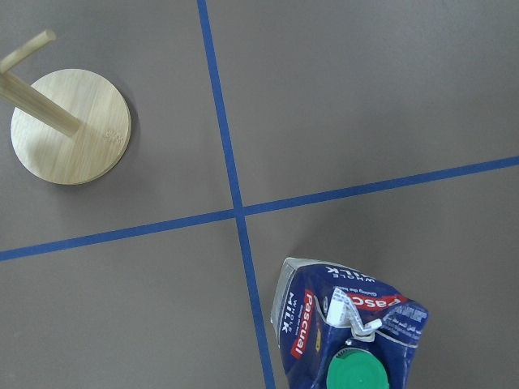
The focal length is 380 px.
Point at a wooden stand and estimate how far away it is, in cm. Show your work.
Location: (70, 123)
Endpoints: (13, 144), (105, 80)
Apparent size = sqrt((105 - 13)^2 + (144 - 80)^2) = 112 px
Real size ≈ 12.1 cm
Distance from the camera = focal length * real size / apparent size = 380 * 12.1 / 112 = 41.1 cm
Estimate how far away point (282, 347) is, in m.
0.279
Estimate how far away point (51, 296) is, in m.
0.397
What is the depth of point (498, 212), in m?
0.415
